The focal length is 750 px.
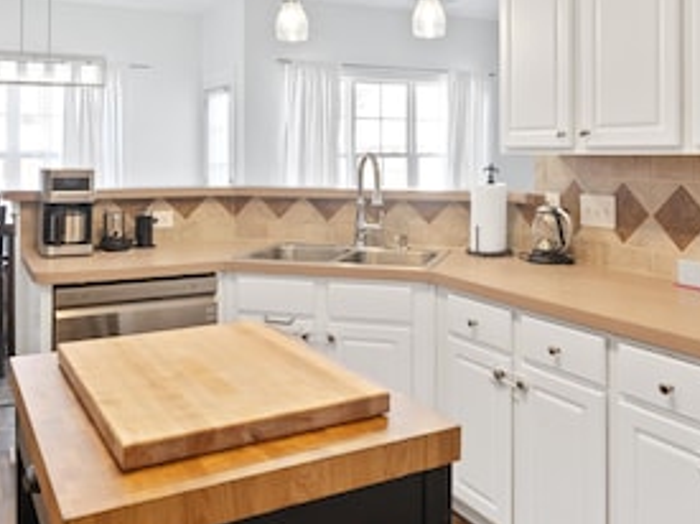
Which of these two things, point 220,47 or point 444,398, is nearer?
point 444,398

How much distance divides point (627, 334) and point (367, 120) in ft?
16.9

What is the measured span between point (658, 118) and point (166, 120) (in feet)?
18.0

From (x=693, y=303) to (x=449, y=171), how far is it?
5.19 m

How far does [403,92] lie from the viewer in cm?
702

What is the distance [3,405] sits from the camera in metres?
4.03

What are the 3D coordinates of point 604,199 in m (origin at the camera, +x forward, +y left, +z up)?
(2.78, -0.94, 0.24)

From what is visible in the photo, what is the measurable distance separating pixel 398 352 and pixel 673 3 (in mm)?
1507

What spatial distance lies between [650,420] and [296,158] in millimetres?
4866

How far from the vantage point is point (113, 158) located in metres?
6.67

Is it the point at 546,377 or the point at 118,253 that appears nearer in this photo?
the point at 546,377

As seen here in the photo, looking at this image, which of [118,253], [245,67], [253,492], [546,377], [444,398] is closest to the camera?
[253,492]

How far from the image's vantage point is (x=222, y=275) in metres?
3.06

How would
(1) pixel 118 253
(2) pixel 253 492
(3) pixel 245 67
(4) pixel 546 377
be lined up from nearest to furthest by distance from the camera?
(2) pixel 253 492, (4) pixel 546 377, (1) pixel 118 253, (3) pixel 245 67

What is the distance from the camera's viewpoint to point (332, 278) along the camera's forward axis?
2914mm

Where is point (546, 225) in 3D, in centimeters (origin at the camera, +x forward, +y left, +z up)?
(291, -76, 16)

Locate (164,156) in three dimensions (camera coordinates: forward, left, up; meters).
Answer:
(6.98, 1.75, 1.02)

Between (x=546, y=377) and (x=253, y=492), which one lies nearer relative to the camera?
(x=253, y=492)

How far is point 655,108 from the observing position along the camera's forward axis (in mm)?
2212

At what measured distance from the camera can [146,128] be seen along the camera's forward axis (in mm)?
6836

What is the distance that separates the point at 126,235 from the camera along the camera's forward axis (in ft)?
11.6

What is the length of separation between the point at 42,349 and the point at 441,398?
4.89 feet

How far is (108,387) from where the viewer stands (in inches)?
44.8
